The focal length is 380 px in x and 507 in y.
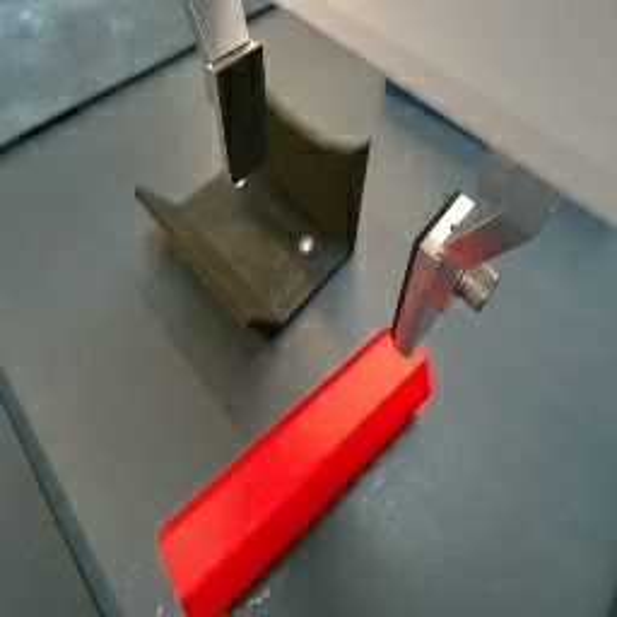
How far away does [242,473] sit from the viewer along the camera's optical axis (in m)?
0.18

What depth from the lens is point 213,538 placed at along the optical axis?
164 mm

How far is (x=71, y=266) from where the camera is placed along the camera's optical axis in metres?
0.28

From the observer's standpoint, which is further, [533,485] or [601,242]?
[601,242]

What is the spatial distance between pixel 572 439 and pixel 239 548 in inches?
7.89

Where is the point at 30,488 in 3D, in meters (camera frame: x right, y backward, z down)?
(-0.141, -0.193, 0.070)

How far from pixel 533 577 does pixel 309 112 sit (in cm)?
32.4

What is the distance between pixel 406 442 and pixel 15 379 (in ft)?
0.80

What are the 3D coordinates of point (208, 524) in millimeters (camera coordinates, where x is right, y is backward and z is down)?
(-41, -166, 72)

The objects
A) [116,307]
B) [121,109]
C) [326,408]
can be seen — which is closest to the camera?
[326,408]

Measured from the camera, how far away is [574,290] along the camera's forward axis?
0.28 m

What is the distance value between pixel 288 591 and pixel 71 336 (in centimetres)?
18.5

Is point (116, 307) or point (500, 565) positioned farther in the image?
point (116, 307)

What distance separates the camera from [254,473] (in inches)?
6.96

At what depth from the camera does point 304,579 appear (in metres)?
0.19

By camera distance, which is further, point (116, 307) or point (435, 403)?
point (116, 307)

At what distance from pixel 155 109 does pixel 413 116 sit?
0.25 meters

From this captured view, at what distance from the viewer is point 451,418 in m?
0.23

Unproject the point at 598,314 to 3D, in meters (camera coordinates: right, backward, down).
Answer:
(0.212, -0.266, 0.003)

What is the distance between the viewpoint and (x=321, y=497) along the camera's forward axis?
7.22 inches

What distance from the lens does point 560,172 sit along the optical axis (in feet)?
0.20

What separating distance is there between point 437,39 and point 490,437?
0.20 metres

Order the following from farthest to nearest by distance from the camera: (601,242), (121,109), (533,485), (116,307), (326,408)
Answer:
(121,109) > (601,242) > (116,307) > (533,485) > (326,408)
